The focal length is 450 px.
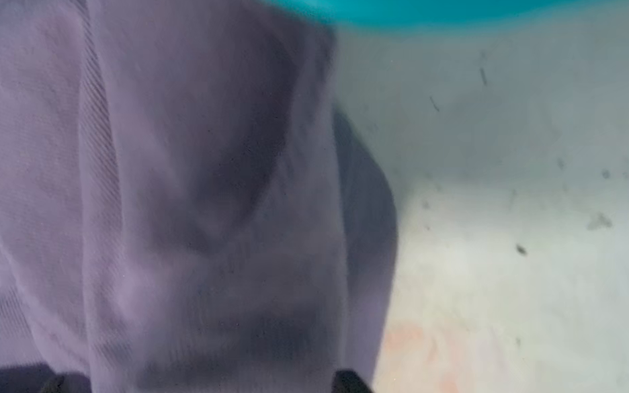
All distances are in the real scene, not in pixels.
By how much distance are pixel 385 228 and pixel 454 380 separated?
0.158ft

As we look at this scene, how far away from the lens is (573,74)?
146 millimetres

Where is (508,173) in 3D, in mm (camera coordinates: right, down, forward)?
(53, -8, 151)

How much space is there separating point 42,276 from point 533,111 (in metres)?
0.16

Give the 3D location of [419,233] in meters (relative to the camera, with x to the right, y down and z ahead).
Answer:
(0.030, 0.010, 0.154)

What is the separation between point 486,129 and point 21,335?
0.17m

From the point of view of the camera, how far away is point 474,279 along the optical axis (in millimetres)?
156

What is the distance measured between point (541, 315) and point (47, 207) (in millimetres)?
154

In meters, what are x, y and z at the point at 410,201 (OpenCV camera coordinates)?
(0.027, 0.000, 0.153)

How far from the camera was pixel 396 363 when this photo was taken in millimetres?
162

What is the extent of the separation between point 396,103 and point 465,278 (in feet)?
0.17

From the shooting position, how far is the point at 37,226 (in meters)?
0.14

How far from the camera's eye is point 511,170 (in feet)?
0.49

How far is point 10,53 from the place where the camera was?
0.12m

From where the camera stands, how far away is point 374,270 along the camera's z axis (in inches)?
5.99

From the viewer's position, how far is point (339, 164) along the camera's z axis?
0.481 ft

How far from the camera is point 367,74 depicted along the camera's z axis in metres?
0.15

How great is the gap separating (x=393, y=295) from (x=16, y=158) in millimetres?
128
